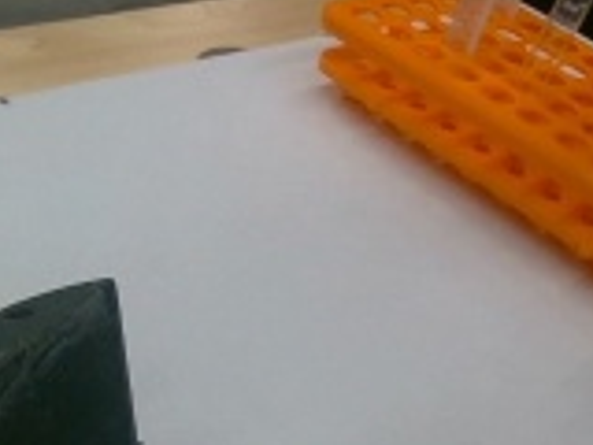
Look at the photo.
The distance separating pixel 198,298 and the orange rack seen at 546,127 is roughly 6.7 in.
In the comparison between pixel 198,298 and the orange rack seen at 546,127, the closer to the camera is pixel 198,298.
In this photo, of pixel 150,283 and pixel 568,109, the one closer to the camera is pixel 150,283.
